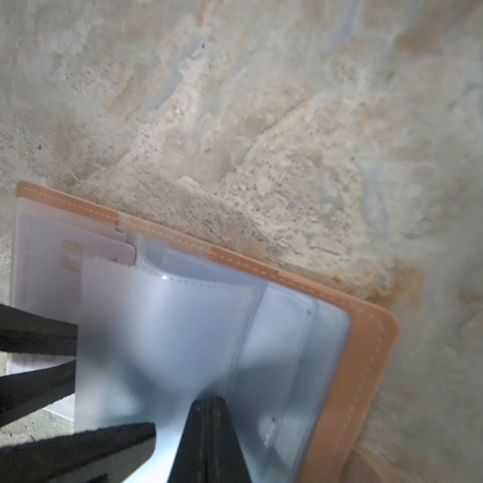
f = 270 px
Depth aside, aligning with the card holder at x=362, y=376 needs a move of five centimetres right and two centimetres up.
